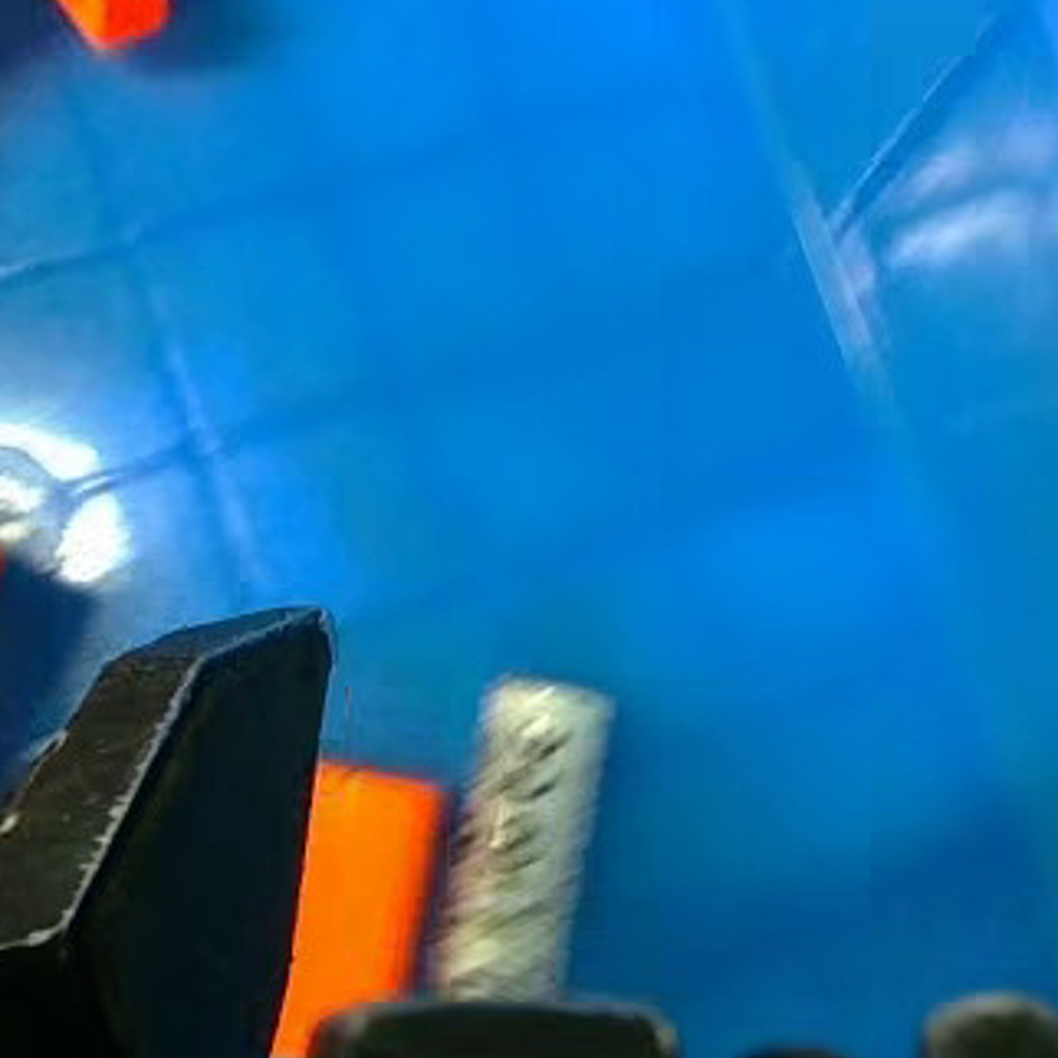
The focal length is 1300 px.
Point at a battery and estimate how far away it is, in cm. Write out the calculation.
Pixel: (524, 832)
Edges: (454, 832), (583, 857)
Apparent span = √((583 - 454)² + (857 - 832)²) = 131 px
Real span ≈ 1.4 cm
Distance from the camera = focal length · real span / apparent span = 1300 · 1.4 / 131 = 13.9 cm
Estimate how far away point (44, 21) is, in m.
0.145
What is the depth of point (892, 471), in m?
0.150
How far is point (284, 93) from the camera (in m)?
0.148
